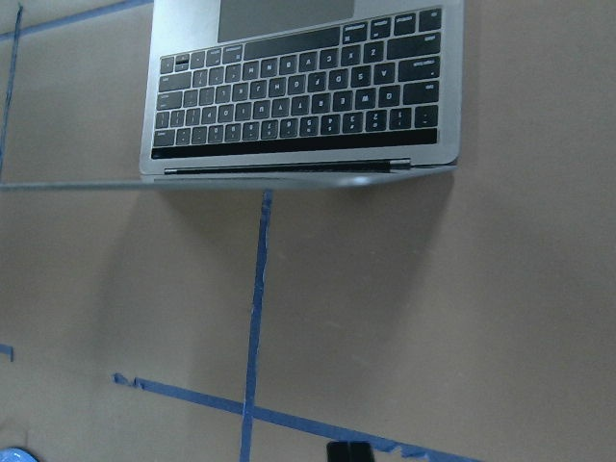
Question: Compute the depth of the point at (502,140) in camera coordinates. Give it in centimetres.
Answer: 30.9 centimetres.

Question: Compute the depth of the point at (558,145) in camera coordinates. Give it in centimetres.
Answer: 29.4 centimetres.

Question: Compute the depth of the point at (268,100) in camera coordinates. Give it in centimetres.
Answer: 38.6 centimetres.

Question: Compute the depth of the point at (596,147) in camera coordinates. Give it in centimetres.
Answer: 28.5 centimetres.

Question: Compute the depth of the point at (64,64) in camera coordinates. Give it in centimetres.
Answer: 52.6 centimetres.

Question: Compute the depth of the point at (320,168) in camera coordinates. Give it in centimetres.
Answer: 35.8 centimetres.

